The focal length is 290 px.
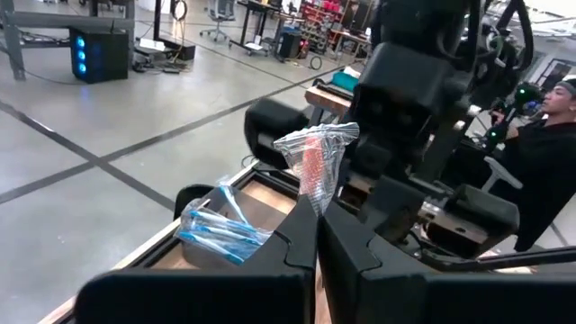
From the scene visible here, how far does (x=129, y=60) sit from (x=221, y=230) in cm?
365.3

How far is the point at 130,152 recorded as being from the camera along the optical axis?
2182mm

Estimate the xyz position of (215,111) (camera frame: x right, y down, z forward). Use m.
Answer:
(-0.835, -0.600, 3.278)

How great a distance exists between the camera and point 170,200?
6.111ft

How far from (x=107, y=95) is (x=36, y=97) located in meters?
0.553

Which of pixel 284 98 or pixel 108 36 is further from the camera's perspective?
pixel 284 98

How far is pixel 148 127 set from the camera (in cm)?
257.6

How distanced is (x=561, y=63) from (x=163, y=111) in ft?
16.684

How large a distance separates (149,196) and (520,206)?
7.368 feet

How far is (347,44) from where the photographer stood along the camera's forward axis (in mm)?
5735

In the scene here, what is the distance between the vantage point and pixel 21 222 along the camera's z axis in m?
1.427

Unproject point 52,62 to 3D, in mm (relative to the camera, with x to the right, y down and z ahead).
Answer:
(-2578, -1108, 3132)

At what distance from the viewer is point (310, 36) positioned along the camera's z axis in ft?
18.623

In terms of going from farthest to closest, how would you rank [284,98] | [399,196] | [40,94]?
[284,98]
[40,94]
[399,196]

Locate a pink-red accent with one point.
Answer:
[314, 166]

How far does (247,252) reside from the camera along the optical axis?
0.477m

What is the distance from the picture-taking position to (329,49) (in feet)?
19.016

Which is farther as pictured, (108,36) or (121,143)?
(108,36)
